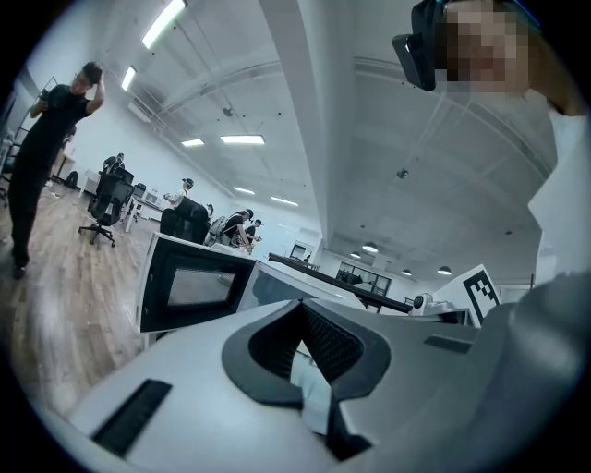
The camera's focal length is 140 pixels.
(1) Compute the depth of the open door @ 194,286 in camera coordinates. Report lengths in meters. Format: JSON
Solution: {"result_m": 0.316}
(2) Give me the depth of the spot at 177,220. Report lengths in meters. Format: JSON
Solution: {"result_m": 0.965}
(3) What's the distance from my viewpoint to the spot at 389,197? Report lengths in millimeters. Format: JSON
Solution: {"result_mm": 3085}
